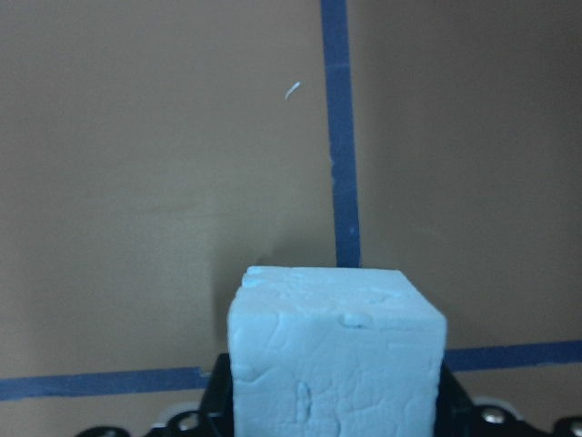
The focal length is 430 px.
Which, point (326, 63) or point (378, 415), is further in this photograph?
point (326, 63)

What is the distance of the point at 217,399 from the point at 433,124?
0.125 m

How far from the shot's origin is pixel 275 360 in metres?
0.118

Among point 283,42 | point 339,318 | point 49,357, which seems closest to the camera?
point 339,318

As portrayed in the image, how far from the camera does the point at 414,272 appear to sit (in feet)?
0.577

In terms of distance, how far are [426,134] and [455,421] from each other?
0.337 ft

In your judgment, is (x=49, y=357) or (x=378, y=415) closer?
(x=378, y=415)

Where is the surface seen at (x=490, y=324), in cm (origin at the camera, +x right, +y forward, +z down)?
(8.1, 17.9, 4.5)

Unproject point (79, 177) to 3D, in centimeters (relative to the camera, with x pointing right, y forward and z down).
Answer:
(-8.8, 17.0, -1.6)

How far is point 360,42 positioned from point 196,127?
7.1 centimetres

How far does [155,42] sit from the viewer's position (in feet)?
0.531

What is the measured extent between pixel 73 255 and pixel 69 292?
0.053 ft

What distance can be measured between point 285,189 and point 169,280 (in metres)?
0.061

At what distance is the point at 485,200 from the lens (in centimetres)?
17.1

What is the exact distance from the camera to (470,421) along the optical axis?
0.110 meters

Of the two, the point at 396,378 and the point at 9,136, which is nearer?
the point at 396,378

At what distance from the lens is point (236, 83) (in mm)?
164

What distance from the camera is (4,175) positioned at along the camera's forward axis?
0.170 m

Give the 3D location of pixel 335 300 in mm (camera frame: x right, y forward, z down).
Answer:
(11, 125, 25)

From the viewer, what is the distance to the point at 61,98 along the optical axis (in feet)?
0.542

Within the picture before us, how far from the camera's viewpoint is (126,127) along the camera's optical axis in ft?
0.548

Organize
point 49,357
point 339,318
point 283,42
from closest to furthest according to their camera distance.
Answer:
point 339,318 → point 283,42 → point 49,357

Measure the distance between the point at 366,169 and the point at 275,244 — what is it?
4.8cm
